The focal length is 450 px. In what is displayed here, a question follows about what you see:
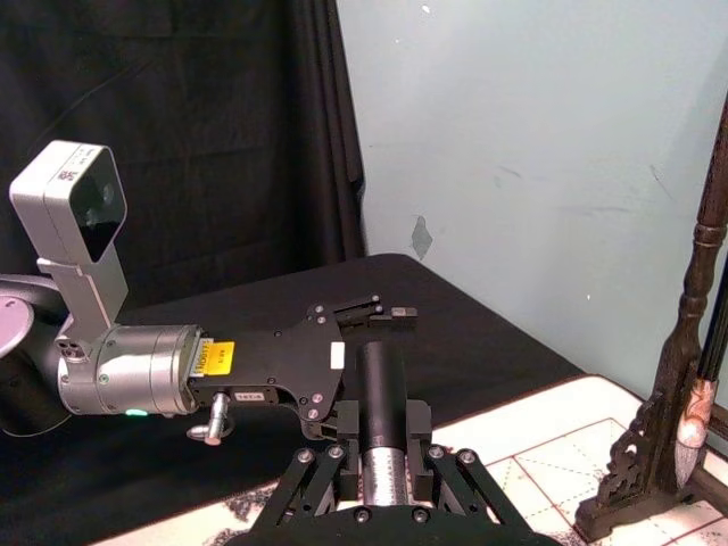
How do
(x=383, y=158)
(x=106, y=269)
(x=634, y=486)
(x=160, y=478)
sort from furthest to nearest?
(x=383, y=158) > (x=160, y=478) > (x=634, y=486) > (x=106, y=269)

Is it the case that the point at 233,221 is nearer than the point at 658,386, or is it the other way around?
the point at 658,386

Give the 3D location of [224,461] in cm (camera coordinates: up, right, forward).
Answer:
(-15.9, -11.6, 37.8)

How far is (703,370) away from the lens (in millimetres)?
219

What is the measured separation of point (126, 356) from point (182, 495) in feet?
0.493

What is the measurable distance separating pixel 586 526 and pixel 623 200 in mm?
250

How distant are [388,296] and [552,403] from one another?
11.03 inches

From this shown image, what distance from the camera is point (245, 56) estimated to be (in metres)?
0.789

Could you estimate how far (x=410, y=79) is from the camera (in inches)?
24.83

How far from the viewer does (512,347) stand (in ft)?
1.601

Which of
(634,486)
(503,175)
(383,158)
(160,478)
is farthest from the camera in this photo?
(383,158)

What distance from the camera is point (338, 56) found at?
80.6 centimetres

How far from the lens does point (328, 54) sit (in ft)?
2.616

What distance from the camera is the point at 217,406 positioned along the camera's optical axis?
264 mm

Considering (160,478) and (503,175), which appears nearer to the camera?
(160,478)

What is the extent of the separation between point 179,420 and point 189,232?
0.488 metres

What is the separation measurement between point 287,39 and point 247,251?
0.406m

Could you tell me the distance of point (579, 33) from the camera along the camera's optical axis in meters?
0.371

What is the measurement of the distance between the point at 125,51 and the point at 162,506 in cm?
68.0

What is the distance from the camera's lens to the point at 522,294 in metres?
0.514

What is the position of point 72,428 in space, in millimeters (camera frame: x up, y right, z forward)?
(-151, -282, 433)

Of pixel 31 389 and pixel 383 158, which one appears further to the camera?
pixel 383 158

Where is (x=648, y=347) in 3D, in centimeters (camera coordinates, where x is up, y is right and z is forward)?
(-6.3, 24.5, 37.8)
